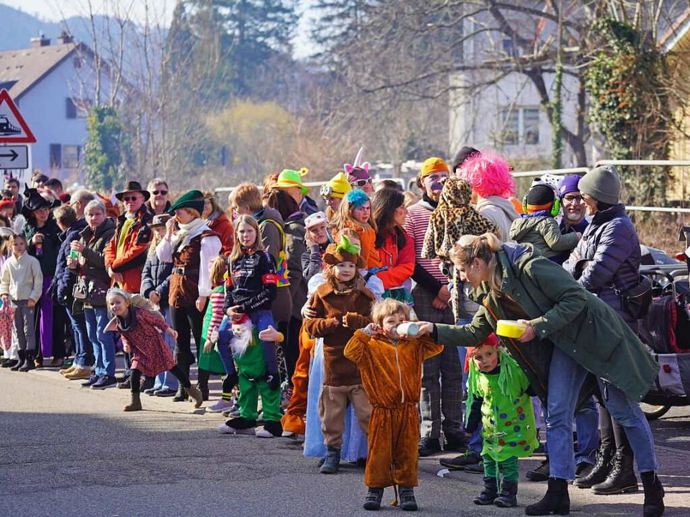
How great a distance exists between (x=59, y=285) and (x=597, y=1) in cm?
2953

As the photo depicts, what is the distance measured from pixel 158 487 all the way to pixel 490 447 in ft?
7.66

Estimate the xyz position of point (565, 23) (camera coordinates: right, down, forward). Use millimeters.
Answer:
(5830, -6204, 57844)

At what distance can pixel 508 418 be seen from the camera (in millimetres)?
13102

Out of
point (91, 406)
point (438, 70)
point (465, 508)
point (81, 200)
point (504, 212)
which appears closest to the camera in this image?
point (465, 508)

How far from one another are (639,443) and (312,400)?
3.55 metres

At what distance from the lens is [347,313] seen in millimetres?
15055

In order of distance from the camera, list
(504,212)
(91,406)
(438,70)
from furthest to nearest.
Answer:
(438,70), (91,406), (504,212)

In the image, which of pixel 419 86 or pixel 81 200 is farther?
pixel 419 86

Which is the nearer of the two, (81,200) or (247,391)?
(247,391)

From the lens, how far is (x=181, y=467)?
1537 centimetres

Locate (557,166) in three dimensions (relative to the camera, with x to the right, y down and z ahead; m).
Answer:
(5.97, -2.60, 61.53)

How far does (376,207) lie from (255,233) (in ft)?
5.34

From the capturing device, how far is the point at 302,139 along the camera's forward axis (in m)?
79.7

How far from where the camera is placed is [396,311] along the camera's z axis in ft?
43.4

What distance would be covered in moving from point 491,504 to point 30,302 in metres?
13.8

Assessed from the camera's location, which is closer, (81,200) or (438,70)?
(81,200)

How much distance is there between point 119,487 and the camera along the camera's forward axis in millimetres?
14109

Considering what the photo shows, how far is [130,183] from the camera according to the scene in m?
24.2

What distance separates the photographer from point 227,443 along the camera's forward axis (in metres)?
17.1

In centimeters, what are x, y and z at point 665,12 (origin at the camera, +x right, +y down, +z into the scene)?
(715, -549, 4881)

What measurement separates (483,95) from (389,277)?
59.7 meters

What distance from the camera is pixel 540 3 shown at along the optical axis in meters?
63.2
